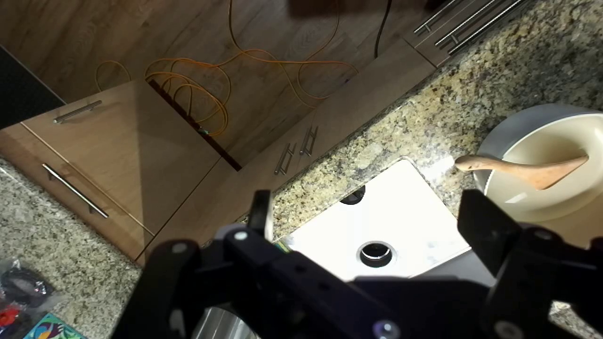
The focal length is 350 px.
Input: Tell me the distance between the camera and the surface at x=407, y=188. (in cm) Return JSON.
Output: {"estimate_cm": 85}
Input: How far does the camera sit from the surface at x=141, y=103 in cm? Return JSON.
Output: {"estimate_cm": 136}
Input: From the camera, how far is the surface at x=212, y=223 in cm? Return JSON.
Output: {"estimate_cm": 101}
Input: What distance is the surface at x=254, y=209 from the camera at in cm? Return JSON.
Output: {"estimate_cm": 14}
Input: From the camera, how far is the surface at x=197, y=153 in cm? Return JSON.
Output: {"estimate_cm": 146}
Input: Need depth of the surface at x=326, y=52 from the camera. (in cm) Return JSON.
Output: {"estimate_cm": 144}
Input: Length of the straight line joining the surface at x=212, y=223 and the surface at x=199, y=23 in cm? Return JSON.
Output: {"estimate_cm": 86}
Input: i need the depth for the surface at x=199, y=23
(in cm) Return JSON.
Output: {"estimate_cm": 140}
